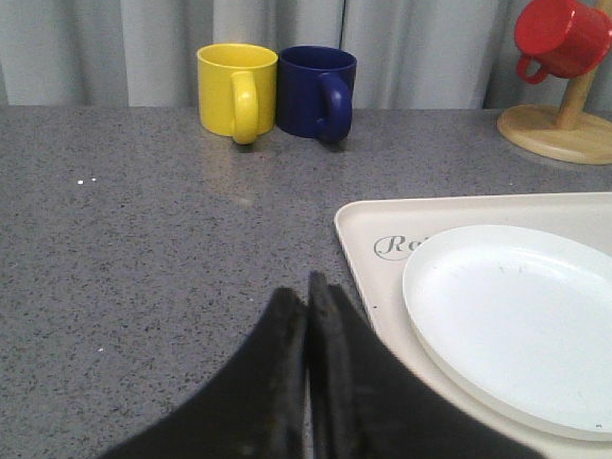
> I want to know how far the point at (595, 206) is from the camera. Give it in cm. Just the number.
49.3
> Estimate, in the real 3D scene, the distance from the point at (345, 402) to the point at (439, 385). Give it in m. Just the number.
0.258
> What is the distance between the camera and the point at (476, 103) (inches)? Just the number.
27.1
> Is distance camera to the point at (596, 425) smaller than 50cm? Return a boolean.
True
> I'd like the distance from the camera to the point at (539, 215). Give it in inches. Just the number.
18.7
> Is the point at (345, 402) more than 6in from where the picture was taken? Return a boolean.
False
